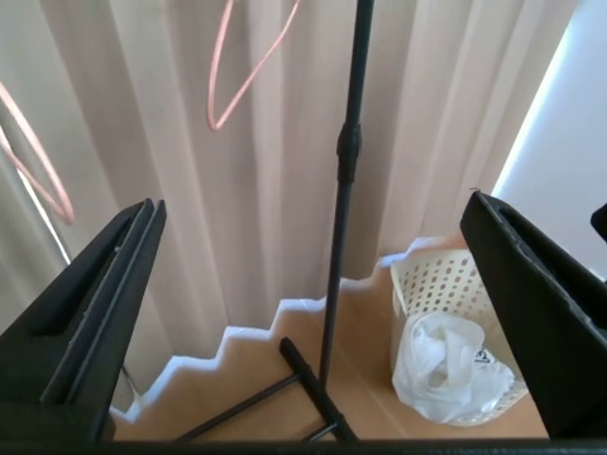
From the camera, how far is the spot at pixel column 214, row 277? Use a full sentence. In camera coordinates, the spot at pixel column 214, row 277 has a depth of 1110 mm.
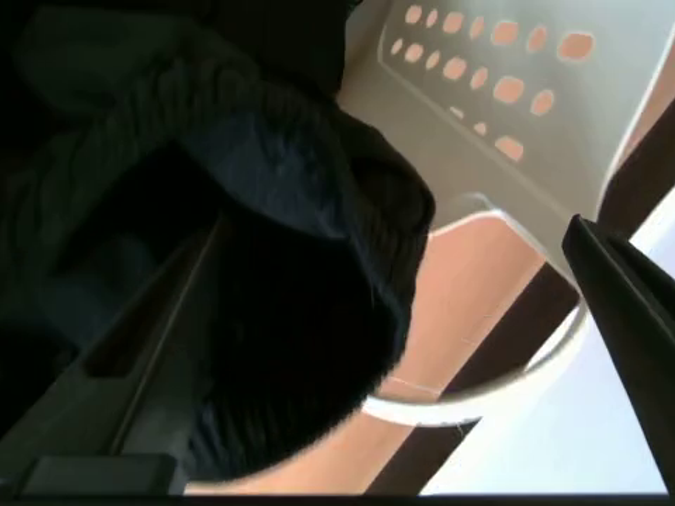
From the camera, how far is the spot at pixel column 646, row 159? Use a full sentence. In camera coordinates, the spot at pixel column 646, row 159 has a depth of 648 mm.
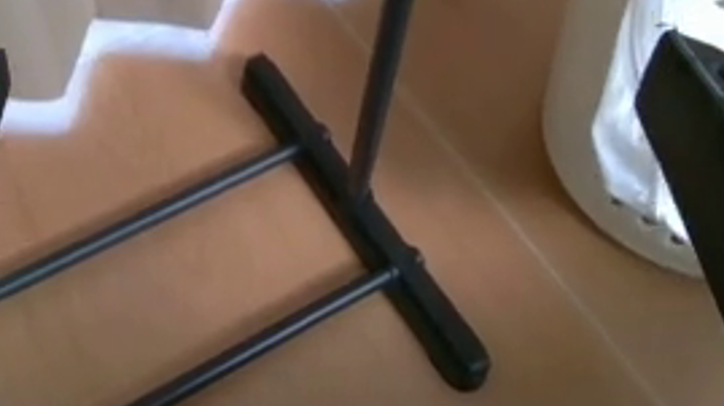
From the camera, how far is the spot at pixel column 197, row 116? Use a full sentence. In camera coordinates, the spot at pixel column 197, row 116 has a depth of 971 mm.
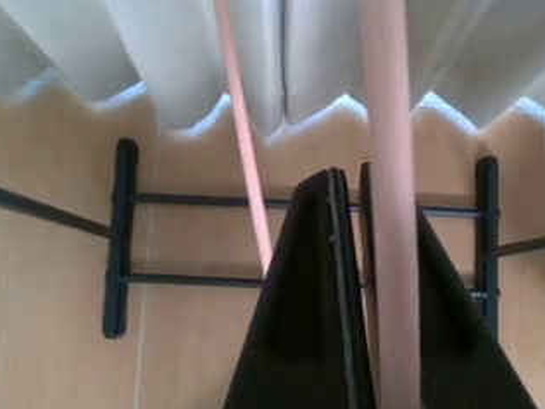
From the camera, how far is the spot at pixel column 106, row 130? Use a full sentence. In camera coordinates, the spot at pixel column 106, row 130 has a depth of 1255 mm.
